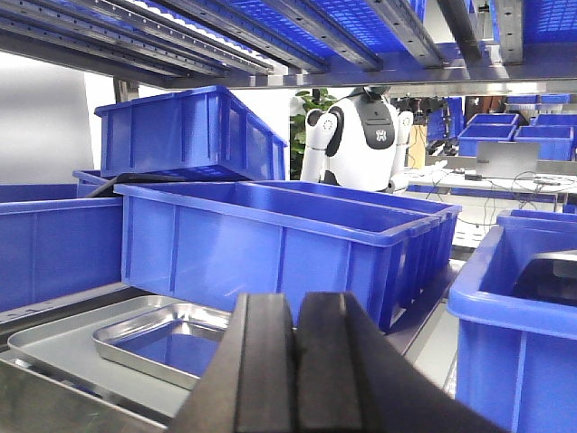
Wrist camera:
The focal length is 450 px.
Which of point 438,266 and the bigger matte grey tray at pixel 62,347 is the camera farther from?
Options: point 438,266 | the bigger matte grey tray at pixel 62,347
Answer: point 438,266
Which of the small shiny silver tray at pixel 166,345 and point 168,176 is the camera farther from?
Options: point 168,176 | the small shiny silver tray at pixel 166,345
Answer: point 168,176
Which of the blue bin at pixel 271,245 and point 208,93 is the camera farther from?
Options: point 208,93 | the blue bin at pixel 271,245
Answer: point 208,93
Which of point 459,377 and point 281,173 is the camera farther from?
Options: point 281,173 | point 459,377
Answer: point 281,173
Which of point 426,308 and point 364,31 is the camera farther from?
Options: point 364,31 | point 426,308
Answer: point 364,31
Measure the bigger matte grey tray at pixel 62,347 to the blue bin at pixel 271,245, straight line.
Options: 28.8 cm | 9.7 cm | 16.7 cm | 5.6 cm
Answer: 28.8 cm
